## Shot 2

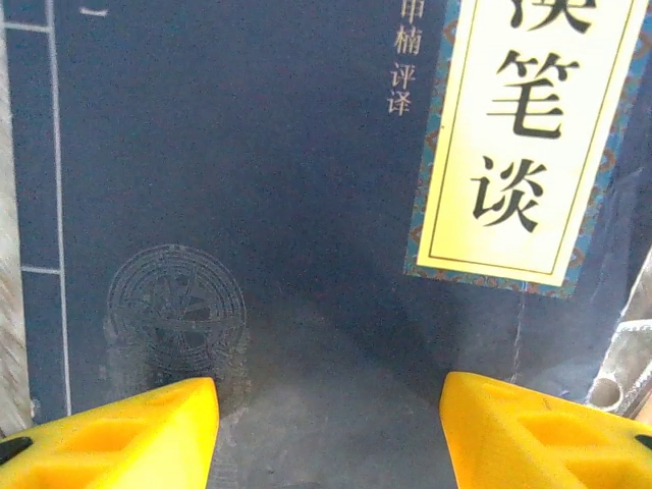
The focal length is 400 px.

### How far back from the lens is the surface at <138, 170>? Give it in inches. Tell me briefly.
The camera is 3.3 inches from the surface at <138, 170>.

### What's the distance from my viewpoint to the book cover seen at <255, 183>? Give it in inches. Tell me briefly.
The depth is 3.3 inches.

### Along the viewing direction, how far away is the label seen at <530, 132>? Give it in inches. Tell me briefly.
Estimated at 3.1 inches.

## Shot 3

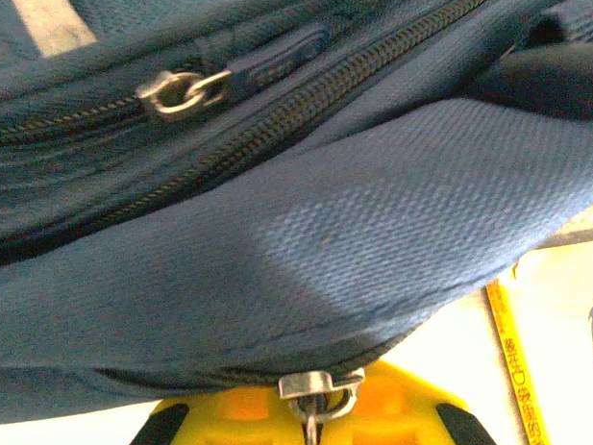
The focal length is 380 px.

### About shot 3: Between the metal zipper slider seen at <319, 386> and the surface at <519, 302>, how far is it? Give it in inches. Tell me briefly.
Looks like 6.0 inches.

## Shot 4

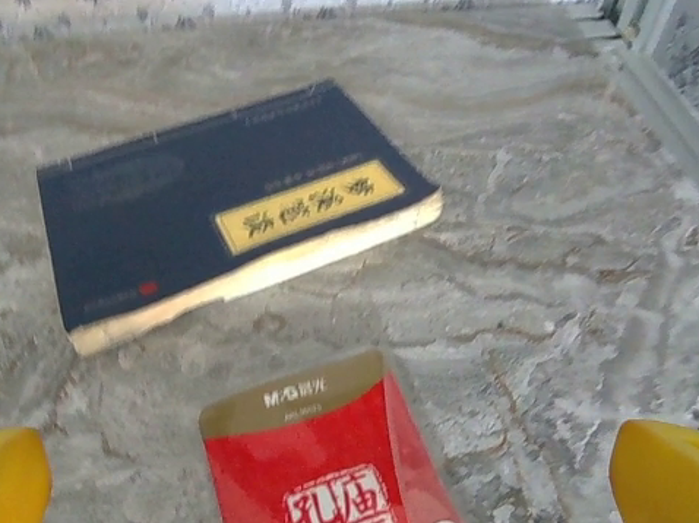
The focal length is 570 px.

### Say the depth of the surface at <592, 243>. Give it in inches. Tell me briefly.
About 11.4 inches from the camera.

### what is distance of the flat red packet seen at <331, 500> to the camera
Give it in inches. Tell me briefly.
The camera is 7.9 inches from the flat red packet seen at <331, 500>.

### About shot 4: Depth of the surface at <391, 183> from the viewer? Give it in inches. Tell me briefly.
It's roughly 11.6 inches from the lens.

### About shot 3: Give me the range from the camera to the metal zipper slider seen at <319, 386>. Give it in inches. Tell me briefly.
Roughly 2.7 inches from the viewpoint.

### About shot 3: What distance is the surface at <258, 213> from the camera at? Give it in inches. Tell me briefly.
2.4 inches, roughly.

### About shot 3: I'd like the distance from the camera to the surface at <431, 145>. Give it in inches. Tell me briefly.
It's roughly 2.4 inches from the lens.

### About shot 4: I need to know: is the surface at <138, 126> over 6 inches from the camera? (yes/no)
yes

